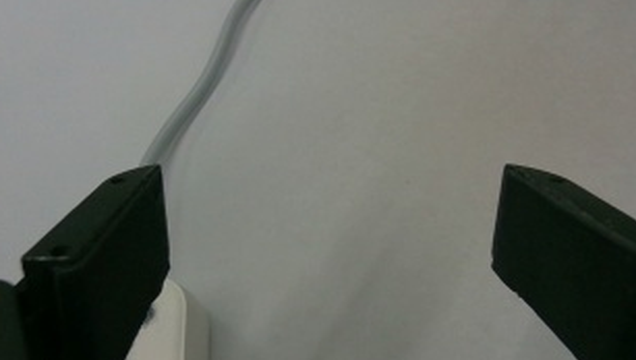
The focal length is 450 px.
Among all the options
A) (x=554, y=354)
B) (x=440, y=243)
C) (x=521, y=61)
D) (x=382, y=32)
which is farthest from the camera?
(x=382, y=32)

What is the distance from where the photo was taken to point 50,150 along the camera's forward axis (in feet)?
0.772

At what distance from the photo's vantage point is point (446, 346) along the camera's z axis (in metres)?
0.170

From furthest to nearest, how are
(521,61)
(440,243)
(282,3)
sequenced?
(282,3) > (521,61) > (440,243)

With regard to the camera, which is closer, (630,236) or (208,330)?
(630,236)

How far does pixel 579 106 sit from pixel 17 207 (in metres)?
0.282

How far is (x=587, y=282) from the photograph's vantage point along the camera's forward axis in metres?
0.077

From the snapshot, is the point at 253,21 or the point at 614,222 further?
the point at 253,21

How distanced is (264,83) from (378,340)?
0.480 ft

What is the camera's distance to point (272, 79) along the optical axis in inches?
9.79

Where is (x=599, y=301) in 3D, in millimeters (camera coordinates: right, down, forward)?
(45, 20, 75)

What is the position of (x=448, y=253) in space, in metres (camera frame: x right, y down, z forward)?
(0.053, 0.030, 0.189)

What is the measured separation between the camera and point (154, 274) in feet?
0.298

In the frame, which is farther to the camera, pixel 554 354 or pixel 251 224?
pixel 251 224

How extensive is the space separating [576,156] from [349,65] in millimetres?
121

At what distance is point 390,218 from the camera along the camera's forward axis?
7.84 inches

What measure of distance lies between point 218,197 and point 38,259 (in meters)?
0.149

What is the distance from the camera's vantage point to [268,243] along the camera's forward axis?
19.8 cm

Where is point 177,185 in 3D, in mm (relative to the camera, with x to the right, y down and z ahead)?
(-69, 2, 217)

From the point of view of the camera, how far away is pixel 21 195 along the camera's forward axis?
0.727ft

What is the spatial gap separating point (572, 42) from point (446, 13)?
2.73 inches

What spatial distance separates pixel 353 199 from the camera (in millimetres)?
205

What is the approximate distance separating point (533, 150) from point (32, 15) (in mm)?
330
